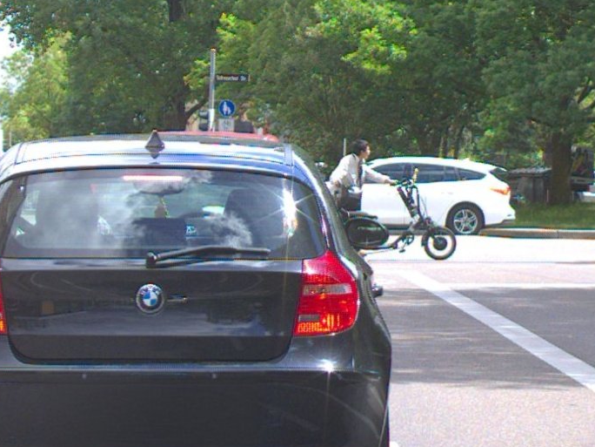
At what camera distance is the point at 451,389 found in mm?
16966

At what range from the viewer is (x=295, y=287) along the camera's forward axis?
10.3m

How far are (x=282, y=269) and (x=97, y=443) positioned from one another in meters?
0.86

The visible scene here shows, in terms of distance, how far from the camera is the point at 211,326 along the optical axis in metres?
10.1

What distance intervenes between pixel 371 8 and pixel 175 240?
59.9 meters

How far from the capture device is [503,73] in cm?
7289

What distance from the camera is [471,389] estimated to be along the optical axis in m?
17.0

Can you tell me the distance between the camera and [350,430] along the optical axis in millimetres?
10043

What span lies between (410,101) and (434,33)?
4.62 m

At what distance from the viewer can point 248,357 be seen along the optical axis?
9962 millimetres

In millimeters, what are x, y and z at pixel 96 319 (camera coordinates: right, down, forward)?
(-678, 321, 10068)

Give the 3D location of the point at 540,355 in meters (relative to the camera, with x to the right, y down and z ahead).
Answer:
(1.63, 0.87, 20.01)

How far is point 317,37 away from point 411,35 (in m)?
9.18

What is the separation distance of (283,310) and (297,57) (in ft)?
217

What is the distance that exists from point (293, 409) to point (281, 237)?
2.98 ft

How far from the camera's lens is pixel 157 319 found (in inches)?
397

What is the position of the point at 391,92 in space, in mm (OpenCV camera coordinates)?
(2414, -3334, 76760)

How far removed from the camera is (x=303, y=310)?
10147 mm
